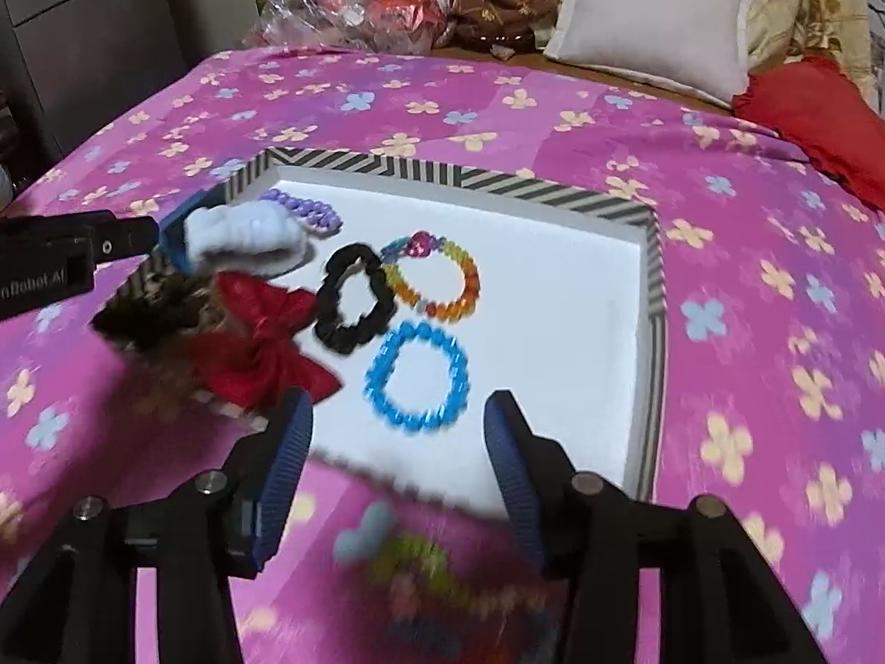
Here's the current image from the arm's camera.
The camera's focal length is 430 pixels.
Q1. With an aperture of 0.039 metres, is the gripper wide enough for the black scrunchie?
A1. no

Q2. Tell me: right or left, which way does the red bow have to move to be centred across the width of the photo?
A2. right

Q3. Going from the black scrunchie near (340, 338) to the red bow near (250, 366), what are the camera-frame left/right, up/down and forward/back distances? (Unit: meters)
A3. left 0.044; down 0.012; back 0.033

